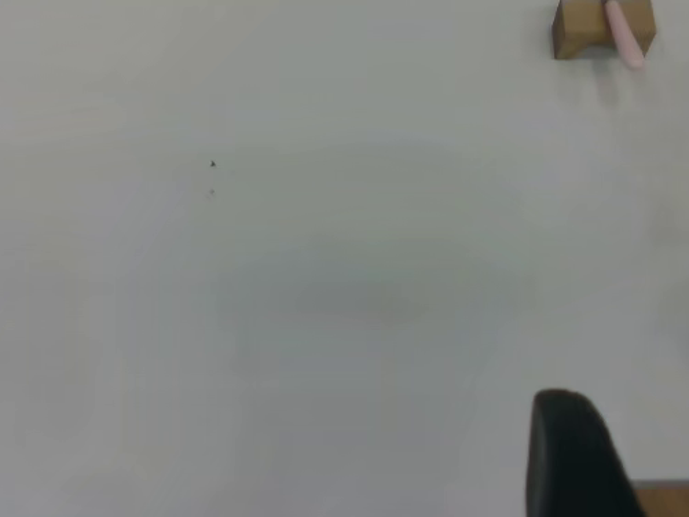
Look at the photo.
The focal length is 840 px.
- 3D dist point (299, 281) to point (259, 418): 8.6 centimetres
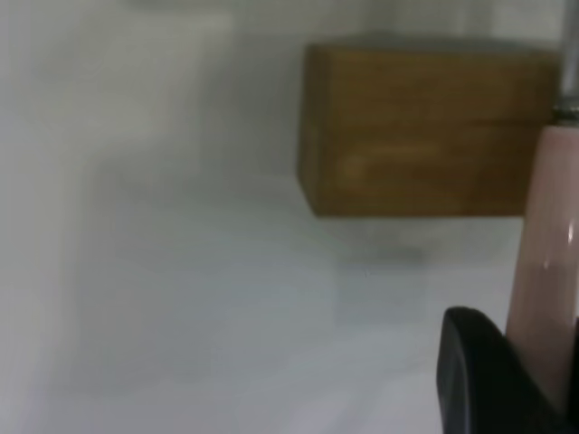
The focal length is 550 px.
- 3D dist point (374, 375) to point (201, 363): 4.9 centimetres
